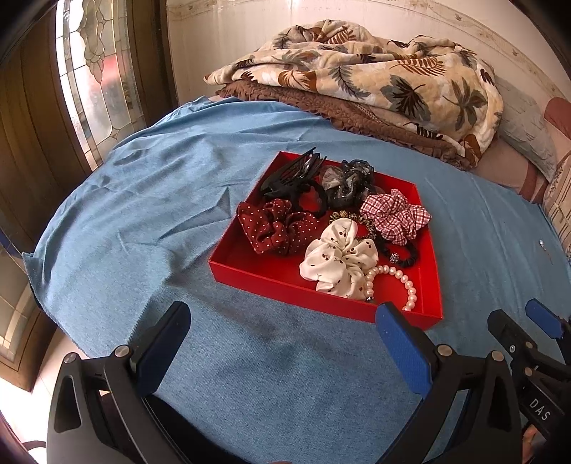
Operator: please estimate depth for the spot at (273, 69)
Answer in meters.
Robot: Roughly 0.506 m from the viewpoint.
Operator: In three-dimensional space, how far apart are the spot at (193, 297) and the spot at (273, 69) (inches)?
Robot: About 25.3 in apart.
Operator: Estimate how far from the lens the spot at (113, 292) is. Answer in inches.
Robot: The depth is 7.9 in.
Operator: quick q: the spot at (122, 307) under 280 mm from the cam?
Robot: yes
